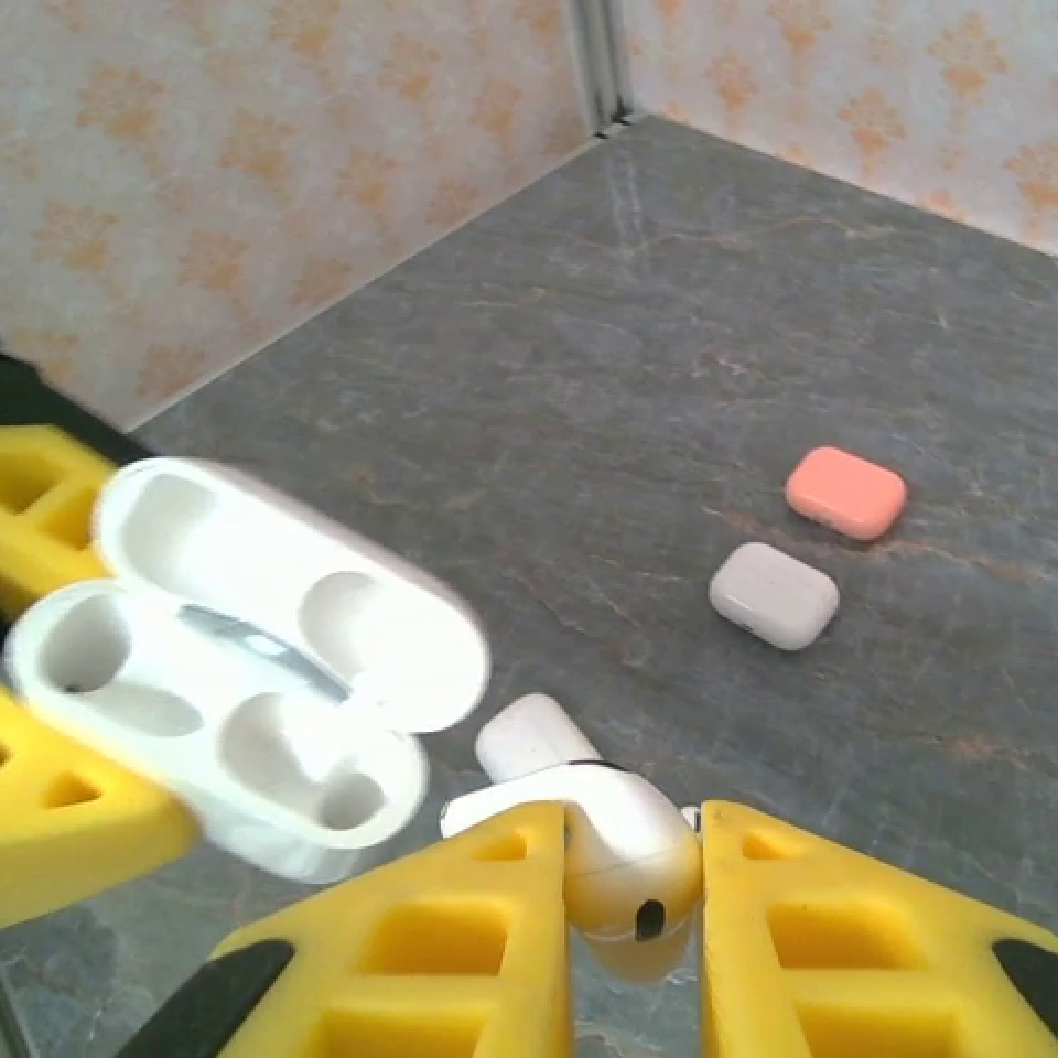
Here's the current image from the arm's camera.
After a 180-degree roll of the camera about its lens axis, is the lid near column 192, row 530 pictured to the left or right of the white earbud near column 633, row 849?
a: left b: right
b
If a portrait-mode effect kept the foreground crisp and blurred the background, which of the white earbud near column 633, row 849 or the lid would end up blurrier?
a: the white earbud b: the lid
b
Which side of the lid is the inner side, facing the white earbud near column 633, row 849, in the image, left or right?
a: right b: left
a
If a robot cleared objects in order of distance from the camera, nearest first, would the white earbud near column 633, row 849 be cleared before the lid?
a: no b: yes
b
